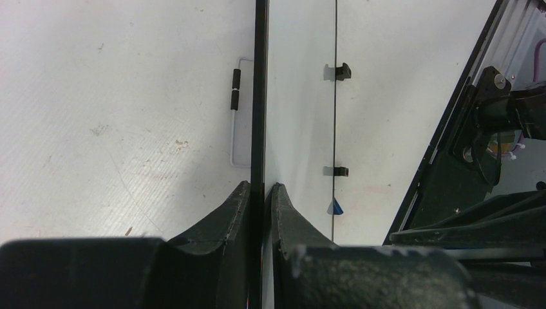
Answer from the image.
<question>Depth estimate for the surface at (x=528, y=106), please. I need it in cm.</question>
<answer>Depth: 40.9 cm.</answer>
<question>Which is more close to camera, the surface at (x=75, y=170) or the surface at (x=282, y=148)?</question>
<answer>The surface at (x=282, y=148) is in front.</answer>
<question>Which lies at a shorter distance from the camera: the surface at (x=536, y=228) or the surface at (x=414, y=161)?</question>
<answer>The surface at (x=536, y=228), by the look of it.</answer>
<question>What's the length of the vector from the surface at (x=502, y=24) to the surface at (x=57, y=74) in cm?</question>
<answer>Approximately 76.3 cm.</answer>
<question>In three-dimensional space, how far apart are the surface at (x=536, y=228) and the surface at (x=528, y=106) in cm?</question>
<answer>It's about 41.6 cm.</answer>
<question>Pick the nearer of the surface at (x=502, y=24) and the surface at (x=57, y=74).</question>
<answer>It looks like the surface at (x=57, y=74) is nearer.</answer>
